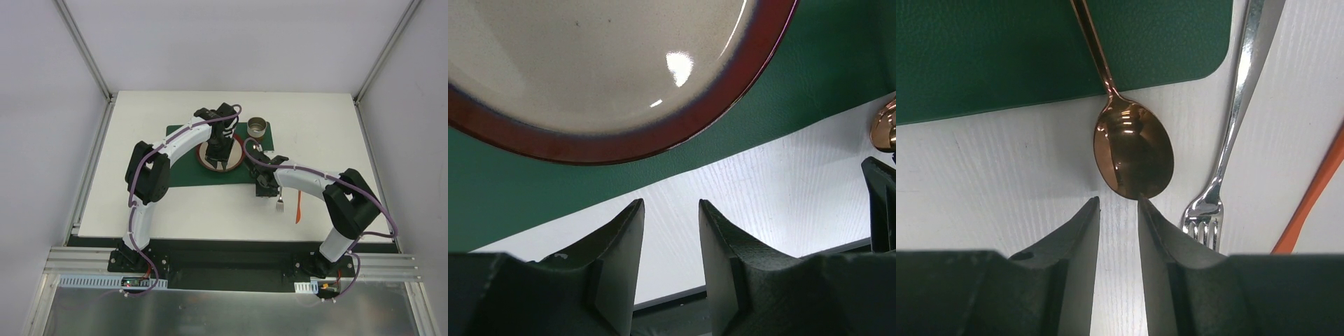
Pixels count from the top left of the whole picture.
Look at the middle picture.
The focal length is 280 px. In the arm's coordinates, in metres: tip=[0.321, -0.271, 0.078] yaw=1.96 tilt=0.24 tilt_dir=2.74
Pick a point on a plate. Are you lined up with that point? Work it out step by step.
Plate: pixel (608, 63)
Spot straight below the gripper: (656, 142)
Error right in the picture ≈ -0.024 m
Error up in the picture ≈ 0.060 m
Picture right, in the arm's axes = (cos(yaw), sin(yaw)) = (cos(1.96), sin(1.96)) = (-0.379, 0.925)
Picture up, in the arm's axes = (-sin(yaw), cos(yaw)) = (-0.925, -0.379)
Move = error right × picture right + error up × picture up = -0.024 × (-0.379, 0.925) + 0.060 × (-0.925, -0.379) = (-0.046, -0.045) m
New position = tip + move = (0.321, -0.271) + (-0.046, -0.045) = (0.275, -0.316) m
Distance to move = √((-0.046)² + (-0.045)²) = 0.064 m
Lined up (within 0.02 m)? 0.064 ≥ 0.02, so no
